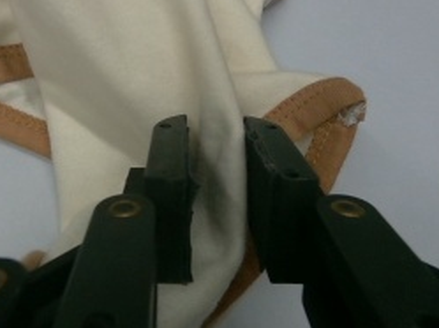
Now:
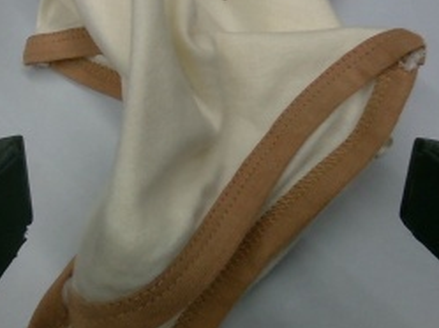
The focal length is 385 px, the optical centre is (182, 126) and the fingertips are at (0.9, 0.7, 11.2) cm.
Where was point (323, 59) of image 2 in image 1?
[258, 106]
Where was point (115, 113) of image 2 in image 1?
[12, 164]
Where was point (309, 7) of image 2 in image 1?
[242, 44]
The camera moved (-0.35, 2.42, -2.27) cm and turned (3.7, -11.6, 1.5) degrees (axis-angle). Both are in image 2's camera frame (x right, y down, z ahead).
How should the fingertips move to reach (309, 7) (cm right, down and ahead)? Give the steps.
Same point in image 1: (242, 44)
Lens distortion: small
With the camera's turn undone = (242, 44) rotated by (-3.7, 11.6, -1.5) degrees = (322, 63)
Disparity in y = 63 - 7 = 56 px
Pixels from centre = 63 - 126 = -63 px
Depth = (focal length * move down - pixels from centre * move ahead) / disparity = (385 * 2.42 - (-63) * (-2.27)) / 56 = (931.7 - 143.01) / 56 = 788.69 / 56 = 14.1 cm
Right of the camera = (x - centre x) * depth / focal length = (309 - 182) * 14.1 / 385 = 4.7 cm
Down from the camera = (y - centre y) * depth / focal length = (7 - 126) * 14.1 / 385 = -4.4 cm
From the fingertips = (right, down, depth) - fingertips = (4.7, -4.4, 14.1) - (0.9, 0.7, 11.2) = (3.8, -5.1, 2.9) cm
Would the fingertips close on that exact spot? no
